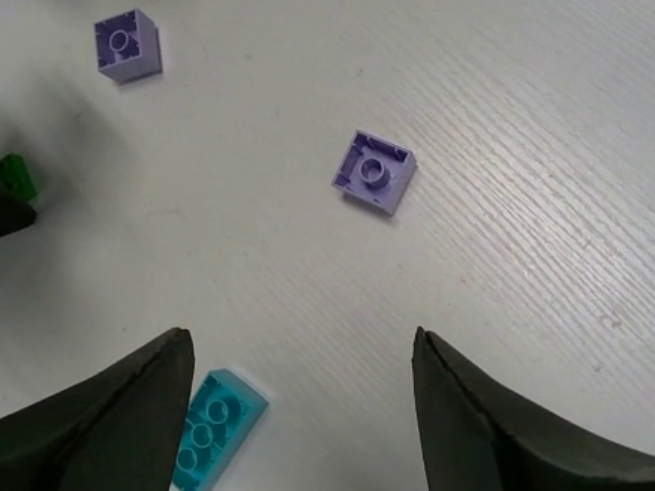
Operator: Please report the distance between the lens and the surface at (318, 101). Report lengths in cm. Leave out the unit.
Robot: 34
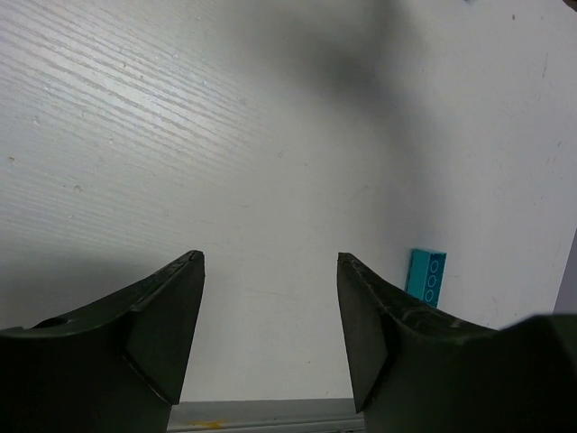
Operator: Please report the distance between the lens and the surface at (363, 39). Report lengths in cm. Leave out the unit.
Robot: 31
